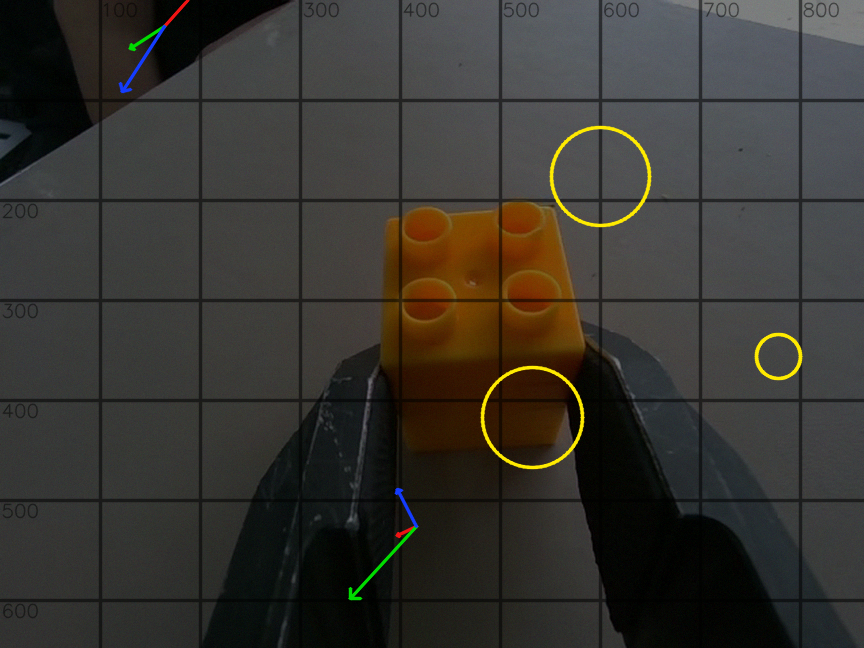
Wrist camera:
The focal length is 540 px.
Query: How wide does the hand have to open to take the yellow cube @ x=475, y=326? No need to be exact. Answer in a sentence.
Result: The width of the yellow cube @ x=475, y=326 is 0.03 m.
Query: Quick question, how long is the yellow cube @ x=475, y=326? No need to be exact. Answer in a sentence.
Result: The estimated length of the yellow cube @ x=475, y=326 is 0.04 m.
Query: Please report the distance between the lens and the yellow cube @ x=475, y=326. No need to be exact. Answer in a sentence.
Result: The yellow cube @ x=475, y=326 appears at a camera distance of 0.08 m.
